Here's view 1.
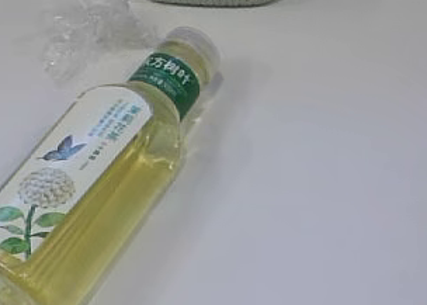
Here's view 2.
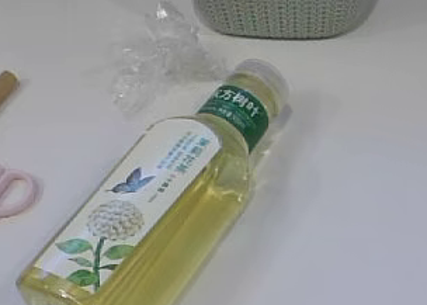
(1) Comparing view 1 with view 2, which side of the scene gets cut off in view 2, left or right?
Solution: right
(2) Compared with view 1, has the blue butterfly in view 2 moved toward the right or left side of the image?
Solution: right
